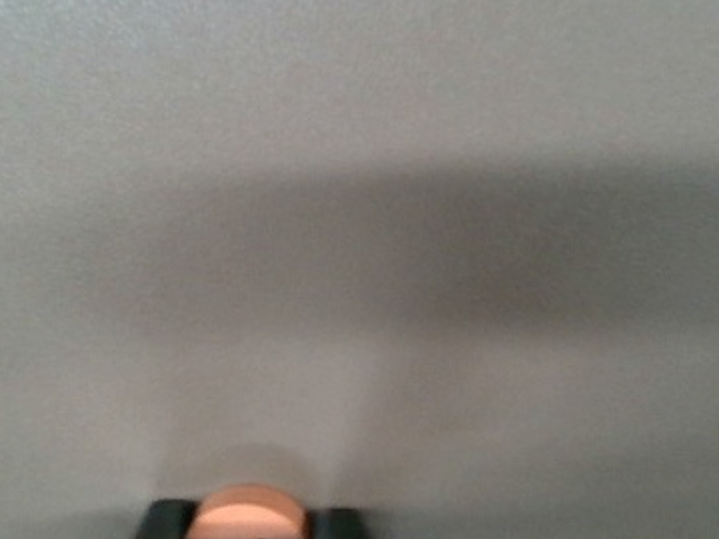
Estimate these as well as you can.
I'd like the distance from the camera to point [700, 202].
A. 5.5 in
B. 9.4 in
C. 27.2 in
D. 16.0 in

A.

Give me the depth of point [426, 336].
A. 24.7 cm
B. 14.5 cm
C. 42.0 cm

B.

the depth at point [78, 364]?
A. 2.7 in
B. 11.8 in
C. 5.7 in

C.

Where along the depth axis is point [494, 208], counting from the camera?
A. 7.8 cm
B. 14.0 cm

B.

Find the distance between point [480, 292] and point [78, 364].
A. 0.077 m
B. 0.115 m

A.

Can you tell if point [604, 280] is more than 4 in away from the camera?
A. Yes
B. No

A.

